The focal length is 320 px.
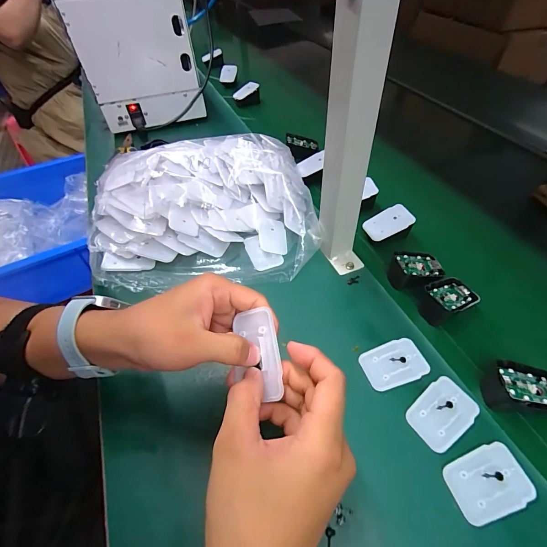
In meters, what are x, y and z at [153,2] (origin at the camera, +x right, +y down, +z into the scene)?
(-0.216, -0.497, 0.554)

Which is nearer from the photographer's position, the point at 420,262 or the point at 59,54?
the point at 420,262

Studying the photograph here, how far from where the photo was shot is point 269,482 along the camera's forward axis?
18.8cm

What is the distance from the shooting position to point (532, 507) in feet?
0.899

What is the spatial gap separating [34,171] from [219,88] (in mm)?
552

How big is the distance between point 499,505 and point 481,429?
5.7 centimetres

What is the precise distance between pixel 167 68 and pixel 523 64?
1.395 metres

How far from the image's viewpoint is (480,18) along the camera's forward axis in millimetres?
1221

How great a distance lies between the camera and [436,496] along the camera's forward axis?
28.4cm

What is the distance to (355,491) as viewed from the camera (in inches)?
11.58

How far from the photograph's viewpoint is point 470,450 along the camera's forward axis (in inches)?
11.80

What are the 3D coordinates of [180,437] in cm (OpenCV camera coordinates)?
(-8.7, 15.4, 33.1)

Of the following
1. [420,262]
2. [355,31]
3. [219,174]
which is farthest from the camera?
[219,174]

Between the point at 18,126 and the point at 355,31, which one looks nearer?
the point at 355,31

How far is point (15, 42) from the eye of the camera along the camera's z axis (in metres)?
1.117

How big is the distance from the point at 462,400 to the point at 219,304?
0.259 meters

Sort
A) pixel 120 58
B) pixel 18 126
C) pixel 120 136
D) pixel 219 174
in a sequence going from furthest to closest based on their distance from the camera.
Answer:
pixel 18 126, pixel 120 136, pixel 120 58, pixel 219 174

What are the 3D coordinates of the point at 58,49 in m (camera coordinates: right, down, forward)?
(-0.794, -0.838, 1.163)

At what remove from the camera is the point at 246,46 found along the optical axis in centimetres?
183.0

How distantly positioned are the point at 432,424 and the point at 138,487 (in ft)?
0.887

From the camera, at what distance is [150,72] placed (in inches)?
25.47

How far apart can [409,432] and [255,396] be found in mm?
178

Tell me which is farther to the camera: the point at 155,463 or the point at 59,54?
the point at 59,54
